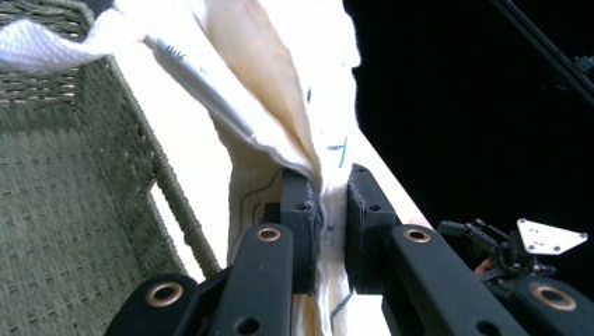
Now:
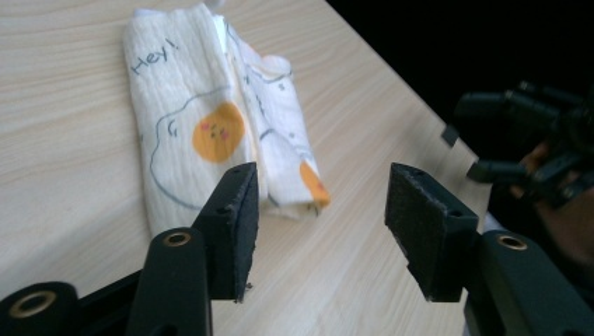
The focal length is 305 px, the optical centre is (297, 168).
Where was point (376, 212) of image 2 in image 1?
hidden
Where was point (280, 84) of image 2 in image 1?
hidden
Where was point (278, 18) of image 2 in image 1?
hidden
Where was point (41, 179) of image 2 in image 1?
hidden
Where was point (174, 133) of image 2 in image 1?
hidden
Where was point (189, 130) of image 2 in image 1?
hidden
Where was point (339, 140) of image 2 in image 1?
hidden
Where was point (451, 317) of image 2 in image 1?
out of view
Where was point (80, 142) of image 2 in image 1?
hidden
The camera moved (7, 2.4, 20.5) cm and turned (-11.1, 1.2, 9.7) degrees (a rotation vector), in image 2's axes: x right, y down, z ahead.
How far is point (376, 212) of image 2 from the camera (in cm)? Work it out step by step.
In image 1: hidden, so can't triangulate
Depth by eye ≈ 26.0 cm
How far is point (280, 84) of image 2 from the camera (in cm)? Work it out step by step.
In image 1: hidden, so can't triangulate
Depth by eye ≈ 24.6 cm
